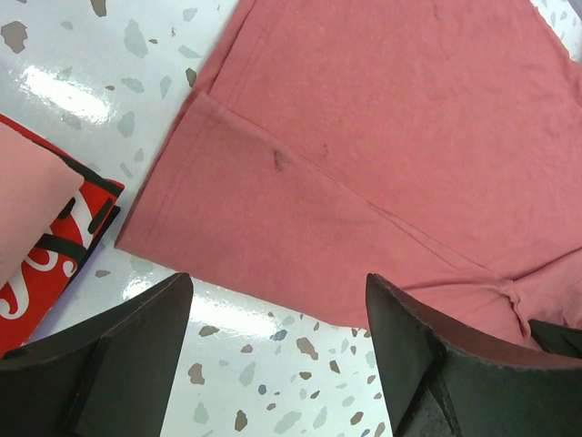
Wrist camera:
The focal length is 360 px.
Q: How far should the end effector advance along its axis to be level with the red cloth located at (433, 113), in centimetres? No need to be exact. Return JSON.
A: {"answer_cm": 22}
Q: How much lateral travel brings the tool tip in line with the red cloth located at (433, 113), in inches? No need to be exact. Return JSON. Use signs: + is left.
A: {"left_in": -6}
